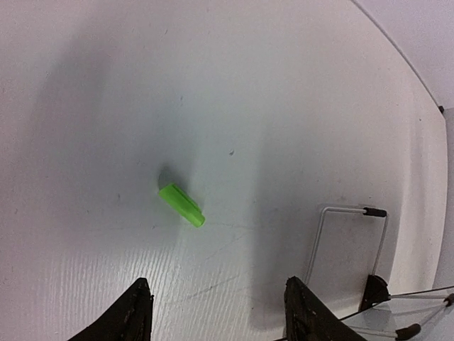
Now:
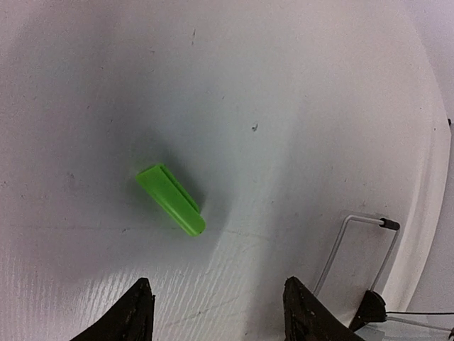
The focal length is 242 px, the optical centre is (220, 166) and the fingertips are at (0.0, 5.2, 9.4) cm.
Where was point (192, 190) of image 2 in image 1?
[195, 198]
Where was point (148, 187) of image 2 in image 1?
[166, 199]
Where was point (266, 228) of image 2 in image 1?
[252, 221]
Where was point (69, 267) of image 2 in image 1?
[118, 255]
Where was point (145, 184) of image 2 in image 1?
[164, 197]
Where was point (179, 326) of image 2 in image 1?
[197, 298]
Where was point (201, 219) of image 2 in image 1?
[203, 217]
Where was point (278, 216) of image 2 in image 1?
[261, 211]
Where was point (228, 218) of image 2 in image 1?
[221, 215]
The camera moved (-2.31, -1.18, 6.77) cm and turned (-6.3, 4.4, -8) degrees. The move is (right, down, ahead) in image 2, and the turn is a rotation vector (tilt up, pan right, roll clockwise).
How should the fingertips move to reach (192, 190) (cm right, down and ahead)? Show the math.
Match in image 1: (195, 198)
Lens distortion: small
With the camera's turn undone = (195, 198) rotated by (6.3, -4.4, 8) degrees = (174, 166)
Disparity in y = 166 - 190 = -24 px
Pixels from centre = 166 - 166 = 0 px
Depth = (focal length · move down - pixels from centre · move ahead) / disparity = (242 · (-1.18) - 0 · 6.77) / (-24) = (-285.56 - 0) / (-24) = -285.56 / (-24) = 11.9 cm
Right of the camera = (x - centre x) · depth / focal length = (192 - 220) · 11.9 / 242 = -1.4 cm
Down from the camera = (y - centre y) · depth / focal length = (190 - 166) · 11.9 / 242 = 1.2 cm
Offset = (right, down, depth) - fingertips = (-1.4, 1.2, 11.9) - (0.0, 5.2, 9.4) = (-1.4, -4.0, 2.5) cm
Would the fingertips close on that exact spot? no
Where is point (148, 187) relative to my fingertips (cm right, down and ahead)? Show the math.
Match in image 1: (166, 199)
Lens distortion: small
With the camera's turn undone = (166, 199) rotated by (6.3, -4.4, 8) degrees = (144, 163)
Disparity in y = 163 - 187 = -24 px
Pixels from centre = 163 - 166 = -3 px
Depth = (focal length · move down - pixels from centre · move ahead) / disparity = (242 · (-1.18) - (-3) · 6.77) / (-24) = (-285.56 - (-20.31)) / (-24) = -265.25 / (-24) = 11.1 cm
Right of the camera = (x - centre x) · depth / focal length = (148 - 220) · 11.1 / 242 = -3.3 cm
Down from the camera = (y - centre y) · depth / focal length = (187 - 166) · 11.1 / 242 = 1.0 cm
Offset = (right, down, depth) - fingertips = (-3.3, 1.0, 11.1) - (0.0, 5.2, 9.4) = (-3.3, -4.2, 1.7) cm
Would the fingertips close on that exact spot? no
